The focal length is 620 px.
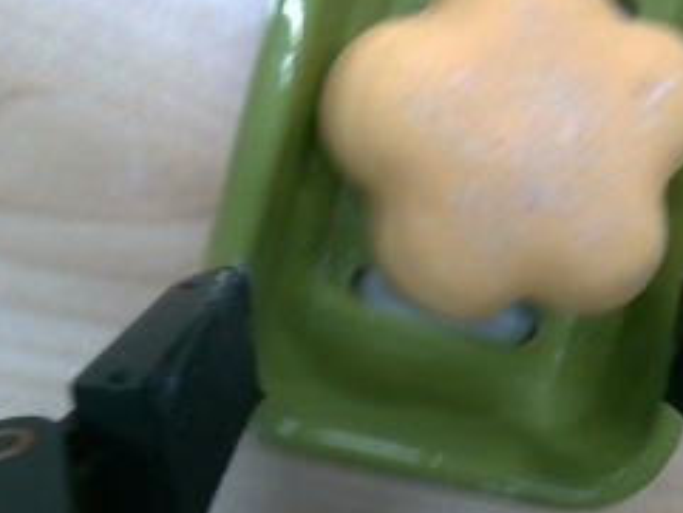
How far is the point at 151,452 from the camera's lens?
6.6 centimetres

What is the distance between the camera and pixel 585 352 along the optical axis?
0.423 ft

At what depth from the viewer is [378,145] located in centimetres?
9.4

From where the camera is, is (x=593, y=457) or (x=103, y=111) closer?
(x=593, y=457)

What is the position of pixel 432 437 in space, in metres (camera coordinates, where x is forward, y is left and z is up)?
(0.113, -0.017, -0.034)

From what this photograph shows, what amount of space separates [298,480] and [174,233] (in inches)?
2.52

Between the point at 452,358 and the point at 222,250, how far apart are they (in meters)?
0.064

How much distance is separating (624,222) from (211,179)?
0.281ft

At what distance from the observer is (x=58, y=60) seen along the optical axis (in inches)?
5.34

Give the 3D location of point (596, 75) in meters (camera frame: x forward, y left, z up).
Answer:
(0.089, -0.038, 0.027)

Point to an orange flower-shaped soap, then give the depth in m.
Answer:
(520, 123), 0.088 m

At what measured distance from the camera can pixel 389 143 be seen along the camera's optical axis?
0.093 metres

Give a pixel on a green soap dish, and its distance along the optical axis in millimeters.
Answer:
[296, 245], 125 millimeters

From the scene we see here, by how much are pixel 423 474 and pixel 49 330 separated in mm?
87

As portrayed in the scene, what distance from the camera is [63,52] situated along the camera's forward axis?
13.5 cm

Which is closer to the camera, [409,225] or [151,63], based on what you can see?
[409,225]

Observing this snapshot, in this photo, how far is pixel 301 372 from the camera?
113mm

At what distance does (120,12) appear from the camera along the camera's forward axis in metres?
0.134
